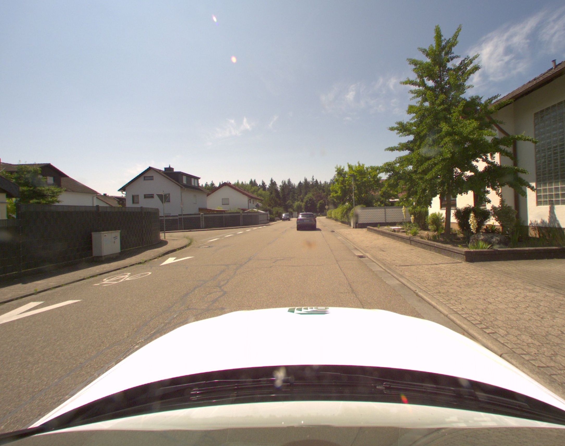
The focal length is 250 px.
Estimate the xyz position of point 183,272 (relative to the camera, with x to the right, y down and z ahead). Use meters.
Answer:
(-2.65, 1.31, 7.26)

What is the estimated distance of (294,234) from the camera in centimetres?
1798

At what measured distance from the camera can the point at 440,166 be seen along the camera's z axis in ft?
26.7

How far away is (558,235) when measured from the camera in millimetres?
7708

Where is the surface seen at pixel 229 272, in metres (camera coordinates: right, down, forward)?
(-1.35, 1.28, 6.91)

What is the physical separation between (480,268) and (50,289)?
395 inches

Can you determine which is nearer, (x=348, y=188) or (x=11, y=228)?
(x=11, y=228)

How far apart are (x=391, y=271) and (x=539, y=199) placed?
9615mm

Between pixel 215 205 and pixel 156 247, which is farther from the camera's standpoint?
pixel 215 205

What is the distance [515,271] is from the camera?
524cm

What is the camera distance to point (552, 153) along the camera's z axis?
913 centimetres

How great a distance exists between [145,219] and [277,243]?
6.48 m

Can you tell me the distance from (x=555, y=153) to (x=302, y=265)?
442 inches

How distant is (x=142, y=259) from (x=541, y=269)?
11748 mm

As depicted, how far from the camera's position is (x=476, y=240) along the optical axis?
6781mm

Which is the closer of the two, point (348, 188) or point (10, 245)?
point (10, 245)

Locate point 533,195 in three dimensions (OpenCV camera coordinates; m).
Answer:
(11.09, -1.17, 10.16)

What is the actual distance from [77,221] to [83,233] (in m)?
0.49

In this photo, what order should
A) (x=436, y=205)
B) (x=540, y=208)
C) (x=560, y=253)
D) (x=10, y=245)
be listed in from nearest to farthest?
(x=560, y=253)
(x=10, y=245)
(x=540, y=208)
(x=436, y=205)

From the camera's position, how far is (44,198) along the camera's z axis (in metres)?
20.8

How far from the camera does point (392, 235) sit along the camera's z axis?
12614 mm

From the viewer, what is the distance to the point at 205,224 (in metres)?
32.3

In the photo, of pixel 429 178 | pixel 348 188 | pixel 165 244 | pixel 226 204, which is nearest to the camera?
pixel 429 178
